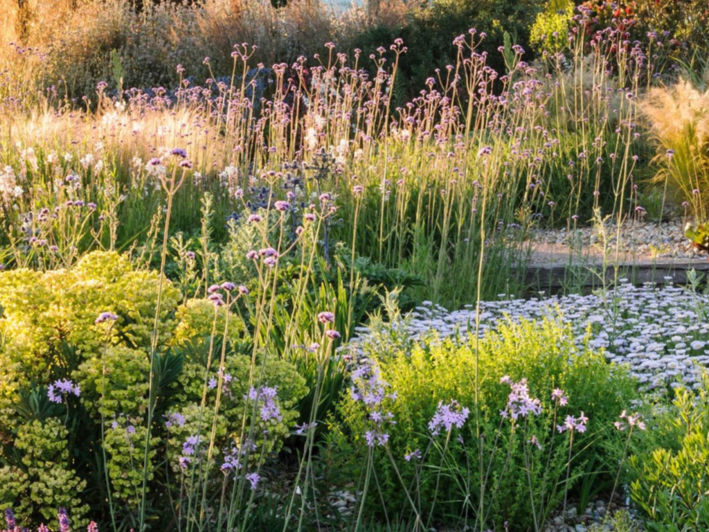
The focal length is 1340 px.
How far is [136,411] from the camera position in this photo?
142 inches

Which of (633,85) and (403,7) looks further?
(403,7)

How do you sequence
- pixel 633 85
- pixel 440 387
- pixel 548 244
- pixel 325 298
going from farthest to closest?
pixel 633 85 → pixel 548 244 → pixel 325 298 → pixel 440 387

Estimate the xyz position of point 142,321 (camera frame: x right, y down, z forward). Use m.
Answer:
(-0.60, 0.16, 3.79)

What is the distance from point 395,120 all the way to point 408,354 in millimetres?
7520

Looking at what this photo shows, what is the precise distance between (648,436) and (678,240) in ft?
17.7

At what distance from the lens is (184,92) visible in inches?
383

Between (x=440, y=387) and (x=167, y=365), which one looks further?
(x=440, y=387)

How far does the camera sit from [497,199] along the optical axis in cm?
821

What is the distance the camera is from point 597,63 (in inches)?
482

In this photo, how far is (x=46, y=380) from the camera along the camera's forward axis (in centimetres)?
373

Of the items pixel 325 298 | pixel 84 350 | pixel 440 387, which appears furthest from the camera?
pixel 325 298

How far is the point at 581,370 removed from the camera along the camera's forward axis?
4641 mm

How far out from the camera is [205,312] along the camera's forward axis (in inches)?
149

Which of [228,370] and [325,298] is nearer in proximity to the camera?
[228,370]

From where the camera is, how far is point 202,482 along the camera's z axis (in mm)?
3552

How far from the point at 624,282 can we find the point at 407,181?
141cm

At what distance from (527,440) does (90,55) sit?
1350 centimetres

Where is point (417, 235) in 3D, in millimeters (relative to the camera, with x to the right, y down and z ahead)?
(343, -159, 7292)

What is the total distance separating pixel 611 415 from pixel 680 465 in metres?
1.14

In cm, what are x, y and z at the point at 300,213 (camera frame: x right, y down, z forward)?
(-26, -25, 660)

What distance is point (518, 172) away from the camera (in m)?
9.50

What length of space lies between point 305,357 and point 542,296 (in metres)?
3.03
